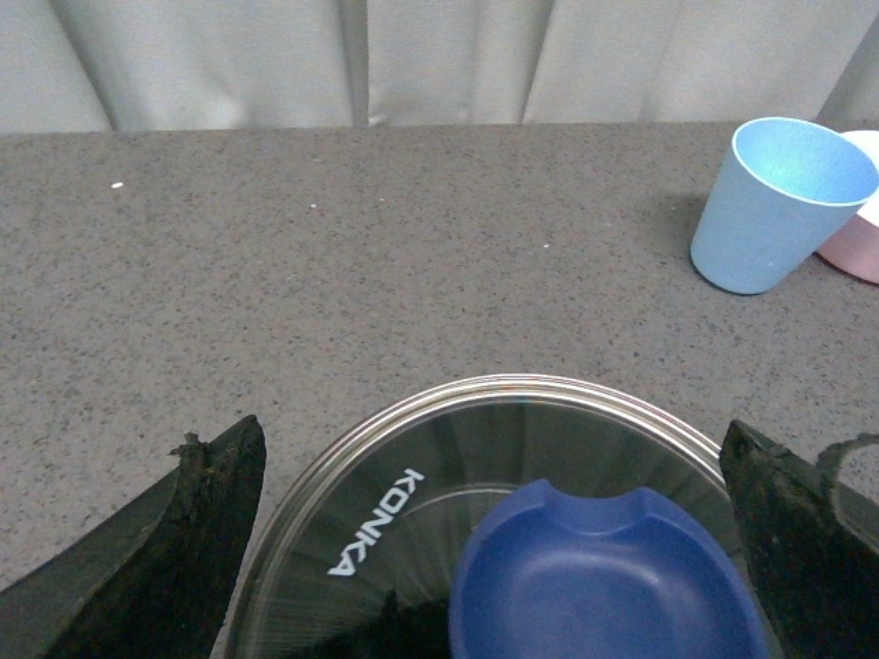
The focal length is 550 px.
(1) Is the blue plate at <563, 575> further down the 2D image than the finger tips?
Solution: yes
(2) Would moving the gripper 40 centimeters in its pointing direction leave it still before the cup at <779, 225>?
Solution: no
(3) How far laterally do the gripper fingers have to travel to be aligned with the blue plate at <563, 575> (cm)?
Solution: 1.6 centimeters to the right
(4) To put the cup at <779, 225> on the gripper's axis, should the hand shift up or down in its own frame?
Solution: down
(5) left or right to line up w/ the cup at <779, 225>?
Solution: right
